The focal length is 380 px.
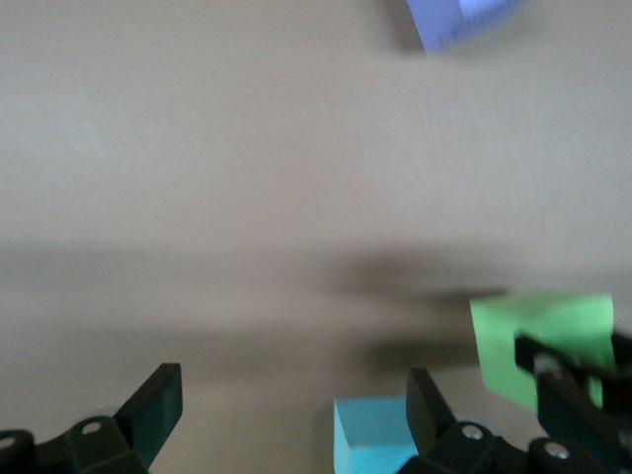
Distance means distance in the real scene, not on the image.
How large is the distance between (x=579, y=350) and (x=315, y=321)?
0.558ft

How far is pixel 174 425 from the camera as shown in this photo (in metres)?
0.144

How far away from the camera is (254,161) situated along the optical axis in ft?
0.919

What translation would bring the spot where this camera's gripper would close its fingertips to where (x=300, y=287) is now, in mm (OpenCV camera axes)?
(-4, -27, 127)

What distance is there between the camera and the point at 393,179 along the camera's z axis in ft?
0.950

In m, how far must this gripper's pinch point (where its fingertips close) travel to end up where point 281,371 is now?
0.139

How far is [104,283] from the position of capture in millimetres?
279

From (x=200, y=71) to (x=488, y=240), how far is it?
250 millimetres

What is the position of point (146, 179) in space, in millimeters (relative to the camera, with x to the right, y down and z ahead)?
(-124, -45, 275)

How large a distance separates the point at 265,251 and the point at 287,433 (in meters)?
0.146

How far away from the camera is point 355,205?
28.9cm

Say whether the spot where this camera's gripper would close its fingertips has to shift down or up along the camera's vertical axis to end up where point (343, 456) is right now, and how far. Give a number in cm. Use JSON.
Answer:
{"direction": "down", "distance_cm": 8.7}

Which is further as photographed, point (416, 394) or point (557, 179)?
point (557, 179)

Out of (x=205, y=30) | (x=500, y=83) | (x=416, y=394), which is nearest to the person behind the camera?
(x=416, y=394)

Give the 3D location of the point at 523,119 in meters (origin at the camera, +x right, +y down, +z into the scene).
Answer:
(0.158, -0.094, 0.294)

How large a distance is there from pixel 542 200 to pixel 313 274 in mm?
190

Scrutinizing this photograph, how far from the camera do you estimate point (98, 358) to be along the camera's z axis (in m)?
0.284

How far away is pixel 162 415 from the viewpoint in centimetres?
13.2

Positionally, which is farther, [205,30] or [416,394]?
[205,30]

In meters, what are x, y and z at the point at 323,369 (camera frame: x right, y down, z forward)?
(0.003, 0.101, 0.299)

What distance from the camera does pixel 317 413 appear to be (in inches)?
11.90

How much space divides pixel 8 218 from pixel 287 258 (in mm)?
200

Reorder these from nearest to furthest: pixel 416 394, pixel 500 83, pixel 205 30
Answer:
pixel 416 394, pixel 205 30, pixel 500 83

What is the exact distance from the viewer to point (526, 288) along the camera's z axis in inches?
12.10

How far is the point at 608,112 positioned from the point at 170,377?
358 millimetres

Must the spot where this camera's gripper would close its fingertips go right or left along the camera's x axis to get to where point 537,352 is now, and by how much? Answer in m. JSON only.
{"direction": "right", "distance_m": 0.128}

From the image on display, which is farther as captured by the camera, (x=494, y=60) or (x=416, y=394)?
(x=494, y=60)
